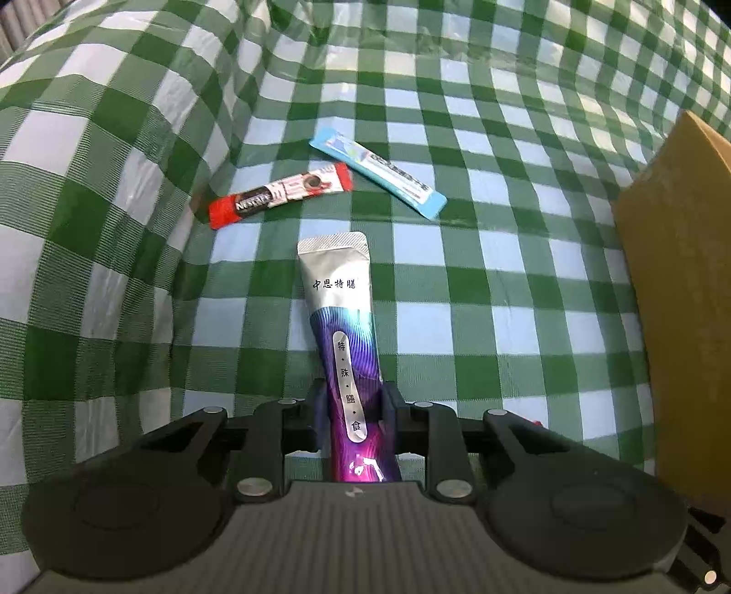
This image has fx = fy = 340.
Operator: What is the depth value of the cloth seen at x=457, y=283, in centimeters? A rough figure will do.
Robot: 21 centimeters or so.
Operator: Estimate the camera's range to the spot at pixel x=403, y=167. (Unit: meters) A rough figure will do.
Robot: 0.24 meters, roughly.
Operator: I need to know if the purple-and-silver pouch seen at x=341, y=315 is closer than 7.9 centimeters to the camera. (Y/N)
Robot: N
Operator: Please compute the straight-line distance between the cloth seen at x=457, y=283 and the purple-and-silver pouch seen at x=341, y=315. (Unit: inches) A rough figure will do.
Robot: Roughly 3 inches in a straight line.
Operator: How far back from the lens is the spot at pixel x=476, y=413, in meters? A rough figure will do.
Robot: The spot at pixel x=476, y=413 sits about 0.18 meters away.
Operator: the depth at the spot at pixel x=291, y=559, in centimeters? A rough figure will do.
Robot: Roughly 4 centimeters.
